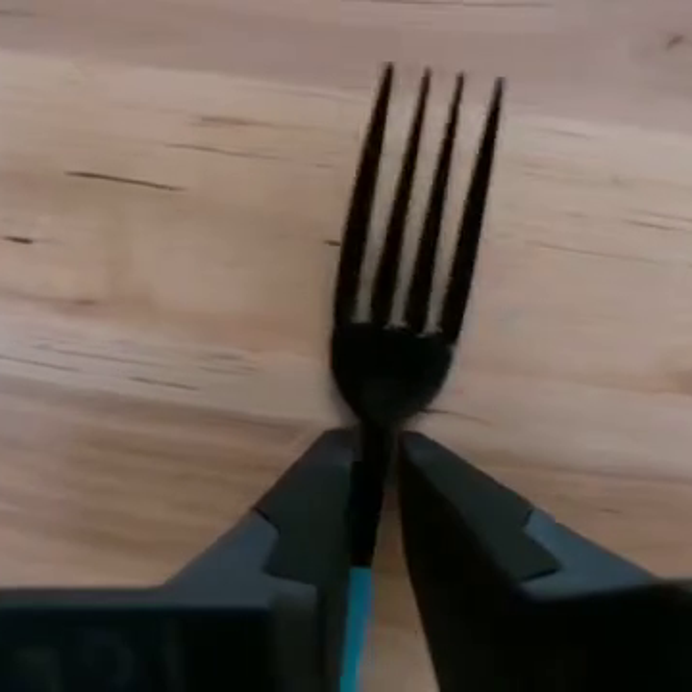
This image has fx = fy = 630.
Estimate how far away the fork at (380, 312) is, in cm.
10.2
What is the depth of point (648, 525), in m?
0.103
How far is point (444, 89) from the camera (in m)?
0.103
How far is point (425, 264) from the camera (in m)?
0.102
